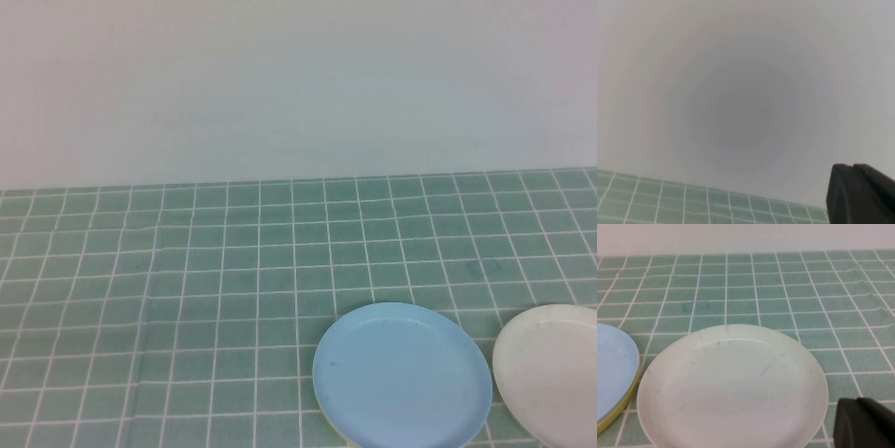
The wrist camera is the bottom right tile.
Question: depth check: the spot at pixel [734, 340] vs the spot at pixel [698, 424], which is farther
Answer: spot at pixel [734, 340]

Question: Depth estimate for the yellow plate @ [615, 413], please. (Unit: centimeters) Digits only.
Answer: 27.6

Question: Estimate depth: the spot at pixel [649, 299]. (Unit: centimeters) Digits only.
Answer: 46.5

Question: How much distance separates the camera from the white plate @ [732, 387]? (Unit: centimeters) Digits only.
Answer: 31.7

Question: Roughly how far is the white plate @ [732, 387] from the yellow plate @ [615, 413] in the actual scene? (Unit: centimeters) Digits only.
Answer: 12.1

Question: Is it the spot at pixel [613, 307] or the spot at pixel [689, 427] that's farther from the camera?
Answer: spot at pixel [613, 307]

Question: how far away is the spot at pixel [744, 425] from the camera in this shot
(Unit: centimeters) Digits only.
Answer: 28.1

